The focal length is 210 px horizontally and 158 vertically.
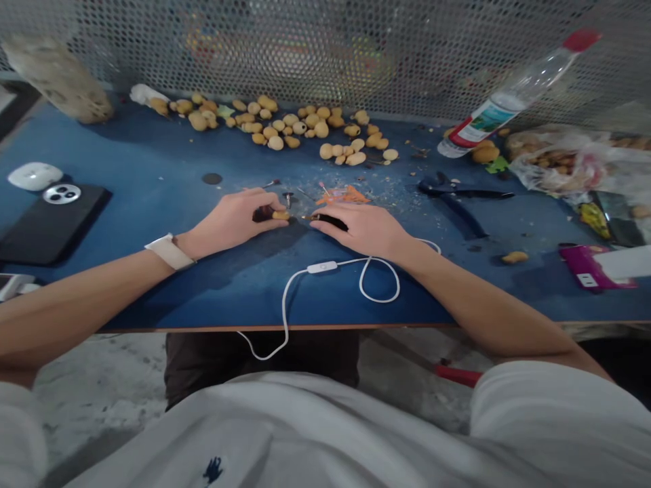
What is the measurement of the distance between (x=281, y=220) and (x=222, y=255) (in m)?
0.108

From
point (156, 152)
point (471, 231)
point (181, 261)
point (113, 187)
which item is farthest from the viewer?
point (471, 231)

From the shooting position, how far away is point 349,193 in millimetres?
393

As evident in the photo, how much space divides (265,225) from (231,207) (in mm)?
61

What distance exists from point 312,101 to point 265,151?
0.191 meters

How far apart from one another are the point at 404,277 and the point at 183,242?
314 mm

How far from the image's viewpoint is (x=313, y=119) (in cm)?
43.1

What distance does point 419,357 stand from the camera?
113.7 centimetres

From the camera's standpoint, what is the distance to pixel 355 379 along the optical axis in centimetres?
52.6

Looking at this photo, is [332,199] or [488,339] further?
[332,199]

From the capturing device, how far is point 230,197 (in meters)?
0.255

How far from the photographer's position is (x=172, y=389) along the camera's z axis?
1.297ft

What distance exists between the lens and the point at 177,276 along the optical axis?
257 millimetres

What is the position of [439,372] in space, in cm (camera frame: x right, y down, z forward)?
(56.1, 85.8, 114.9)

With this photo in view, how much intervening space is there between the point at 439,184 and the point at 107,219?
1.868 ft

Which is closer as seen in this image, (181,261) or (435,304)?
(181,261)

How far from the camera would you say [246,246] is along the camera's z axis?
29.6cm

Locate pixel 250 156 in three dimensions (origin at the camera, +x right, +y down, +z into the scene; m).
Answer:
(-0.142, -0.219, 0.382)

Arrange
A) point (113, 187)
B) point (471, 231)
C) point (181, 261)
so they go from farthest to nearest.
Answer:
point (471, 231) > point (113, 187) > point (181, 261)

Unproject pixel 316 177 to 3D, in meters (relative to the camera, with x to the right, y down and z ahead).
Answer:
(-0.019, -0.163, 0.395)

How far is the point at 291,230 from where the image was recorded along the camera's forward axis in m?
0.329

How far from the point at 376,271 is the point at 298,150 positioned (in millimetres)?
337
